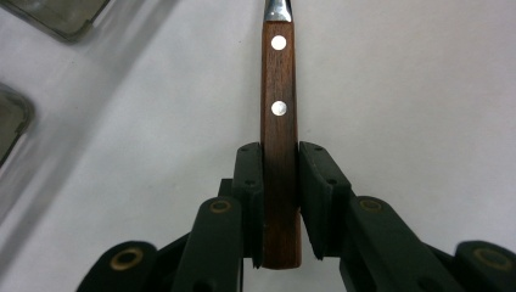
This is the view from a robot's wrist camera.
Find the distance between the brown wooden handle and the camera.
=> 8.6cm from the camera.
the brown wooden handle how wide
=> It's about 1.2cm across.
